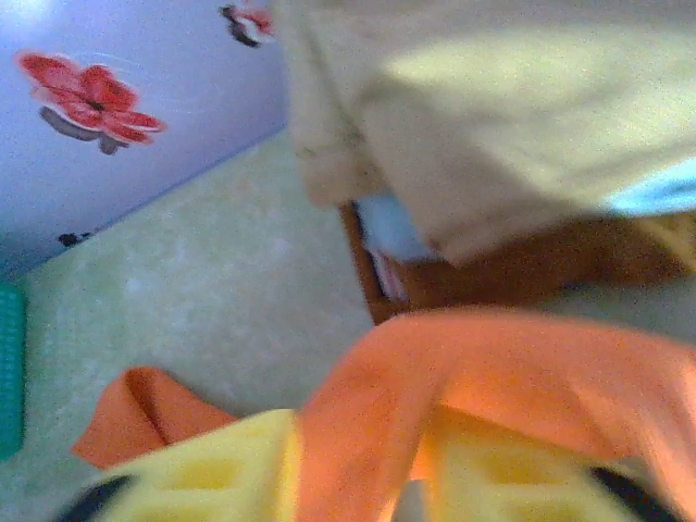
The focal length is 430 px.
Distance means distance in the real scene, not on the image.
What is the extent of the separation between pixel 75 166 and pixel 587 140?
1.489 ft

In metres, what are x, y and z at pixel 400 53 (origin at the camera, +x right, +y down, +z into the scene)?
(0.020, -0.084, 0.169)

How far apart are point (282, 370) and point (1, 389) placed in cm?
33.0

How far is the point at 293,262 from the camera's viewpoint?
374mm

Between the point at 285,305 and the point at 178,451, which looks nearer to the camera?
the point at 178,451

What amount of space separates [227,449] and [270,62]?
364mm

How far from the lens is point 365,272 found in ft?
0.852

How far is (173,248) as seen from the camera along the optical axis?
43.7 centimetres

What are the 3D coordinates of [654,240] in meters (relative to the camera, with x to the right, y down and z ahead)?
(0.158, -0.011, 0.219)

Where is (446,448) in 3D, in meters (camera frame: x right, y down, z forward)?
(0.016, 0.031, 0.070)

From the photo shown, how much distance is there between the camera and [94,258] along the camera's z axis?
48.5cm

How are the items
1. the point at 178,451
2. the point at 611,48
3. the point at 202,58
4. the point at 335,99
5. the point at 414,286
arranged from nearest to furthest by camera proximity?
the point at 178,451 → the point at 611,48 → the point at 335,99 → the point at 414,286 → the point at 202,58

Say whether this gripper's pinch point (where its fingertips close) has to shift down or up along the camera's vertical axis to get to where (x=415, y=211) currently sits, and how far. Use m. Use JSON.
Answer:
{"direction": "up", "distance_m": 0.056}

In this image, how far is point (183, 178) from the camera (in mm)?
461

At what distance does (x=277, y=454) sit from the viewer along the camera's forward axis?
0.071 meters

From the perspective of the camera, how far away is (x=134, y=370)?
1.310 feet

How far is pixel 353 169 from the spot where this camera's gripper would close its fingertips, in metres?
0.132

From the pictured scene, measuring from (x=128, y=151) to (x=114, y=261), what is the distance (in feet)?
0.417

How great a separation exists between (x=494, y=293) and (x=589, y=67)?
4.77 inches

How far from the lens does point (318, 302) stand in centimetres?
35.4

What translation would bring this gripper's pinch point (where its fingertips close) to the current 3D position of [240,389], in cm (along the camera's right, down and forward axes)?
(-9.6, 7.4, 27.0)

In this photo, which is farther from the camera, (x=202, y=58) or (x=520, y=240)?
(x=202, y=58)

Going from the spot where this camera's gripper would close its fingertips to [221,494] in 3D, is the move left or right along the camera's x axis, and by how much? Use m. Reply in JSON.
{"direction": "left", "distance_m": 0.020}

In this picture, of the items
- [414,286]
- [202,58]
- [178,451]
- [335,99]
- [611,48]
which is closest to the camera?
[178,451]

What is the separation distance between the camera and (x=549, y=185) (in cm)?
16.2

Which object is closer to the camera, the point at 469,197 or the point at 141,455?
the point at 469,197

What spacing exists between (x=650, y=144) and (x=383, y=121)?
10.3 centimetres
